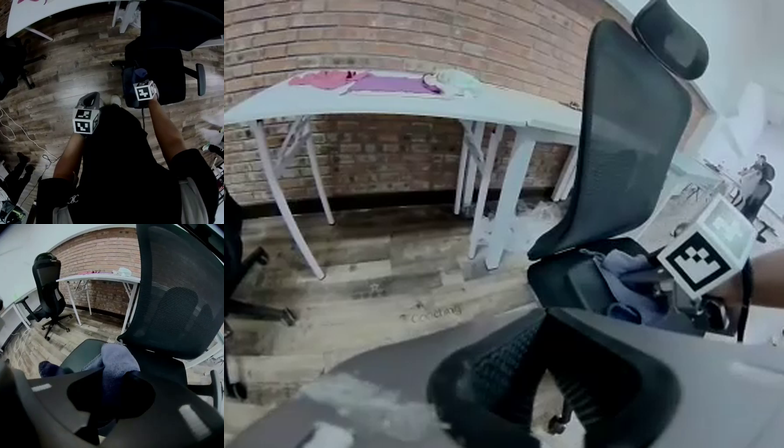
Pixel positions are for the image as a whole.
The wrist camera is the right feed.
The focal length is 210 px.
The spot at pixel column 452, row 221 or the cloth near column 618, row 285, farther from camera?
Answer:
spot at pixel column 452, row 221
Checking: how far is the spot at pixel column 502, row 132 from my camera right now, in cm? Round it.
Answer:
64
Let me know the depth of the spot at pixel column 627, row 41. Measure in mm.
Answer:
266
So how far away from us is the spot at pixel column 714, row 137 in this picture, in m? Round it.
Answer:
1.77
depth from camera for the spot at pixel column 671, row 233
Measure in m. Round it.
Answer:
1.73
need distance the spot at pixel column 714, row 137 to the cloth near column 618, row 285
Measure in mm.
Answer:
3255
